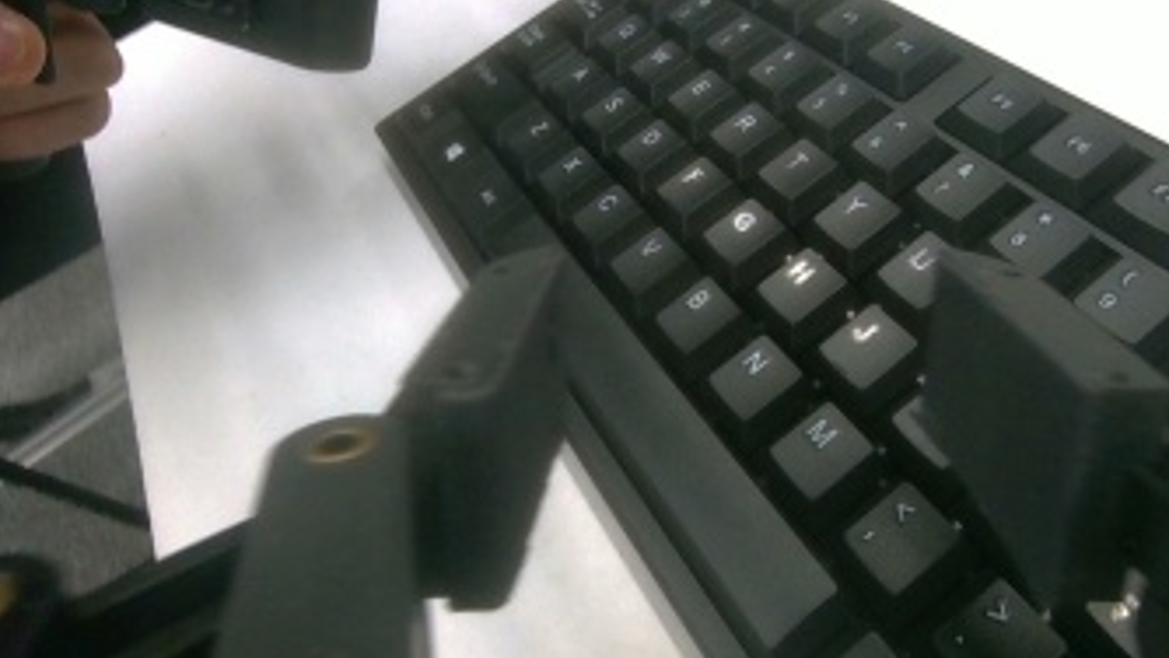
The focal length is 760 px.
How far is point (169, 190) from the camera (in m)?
0.264
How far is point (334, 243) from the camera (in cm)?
22.6
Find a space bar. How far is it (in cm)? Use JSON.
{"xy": [768, 586], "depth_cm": 12.1}
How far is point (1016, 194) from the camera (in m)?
0.150
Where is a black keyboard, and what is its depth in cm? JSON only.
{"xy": [733, 127], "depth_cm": 18.0}
